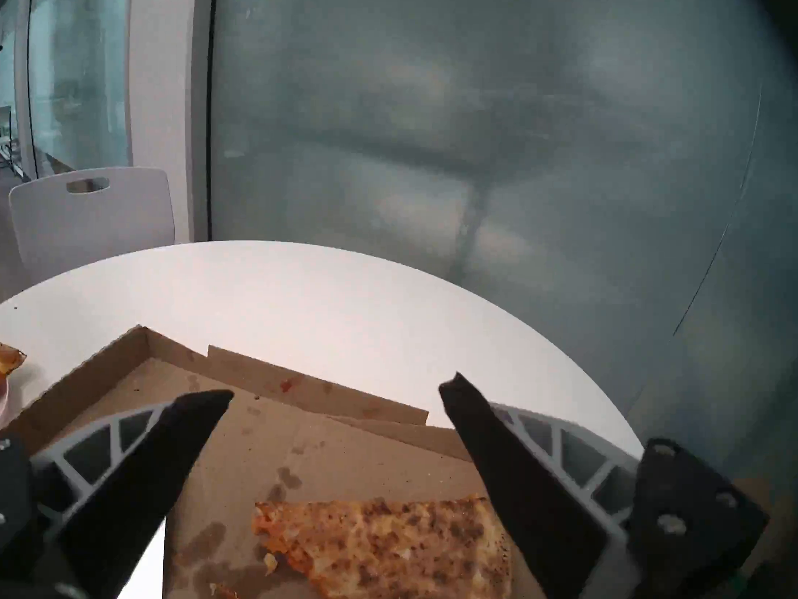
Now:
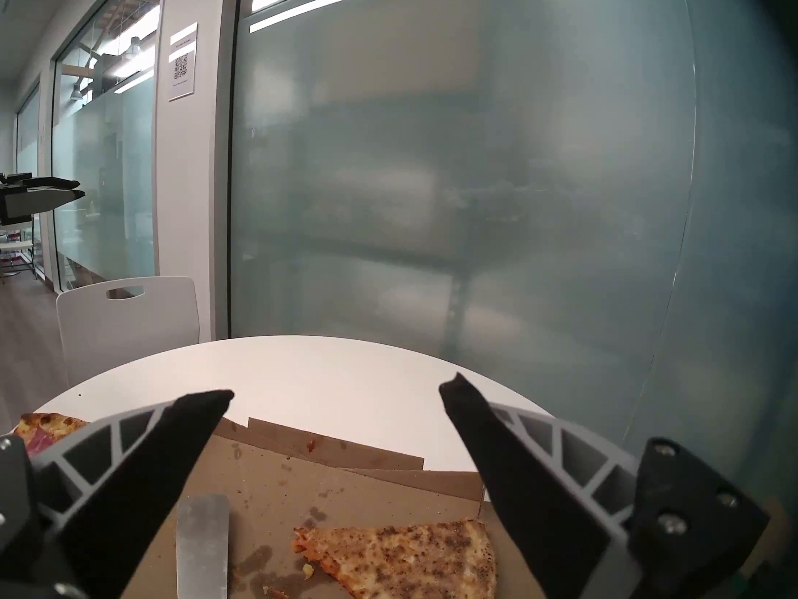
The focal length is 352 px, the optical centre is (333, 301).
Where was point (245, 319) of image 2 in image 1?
[227, 220]
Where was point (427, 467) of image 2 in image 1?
[431, 422]
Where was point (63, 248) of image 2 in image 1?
[40, 143]
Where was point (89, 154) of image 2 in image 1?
[64, 36]
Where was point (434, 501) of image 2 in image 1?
[436, 465]
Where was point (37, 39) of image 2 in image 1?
out of view
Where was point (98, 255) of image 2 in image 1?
[75, 150]
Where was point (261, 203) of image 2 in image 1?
[247, 82]
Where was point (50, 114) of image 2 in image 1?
[28, 1]
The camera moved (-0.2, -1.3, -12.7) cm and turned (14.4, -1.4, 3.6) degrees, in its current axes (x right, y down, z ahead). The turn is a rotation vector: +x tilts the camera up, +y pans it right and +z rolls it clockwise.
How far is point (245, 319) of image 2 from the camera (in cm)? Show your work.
Match in image 1: (227, 220)
Lens distortion: small
Corrected for the turn = (227, 220) rotated by (-14.4, 1.4, -3.6) degrees = (237, 316)
Shift in x = 237 - 245 = -8 px, too small to triangulate
Depth by eye ≈ 145.0 cm
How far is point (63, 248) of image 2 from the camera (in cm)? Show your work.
Match in image 1: (40, 143)
Lens distortion: too large to triangulate
Depth by eye ≈ 331.7 cm
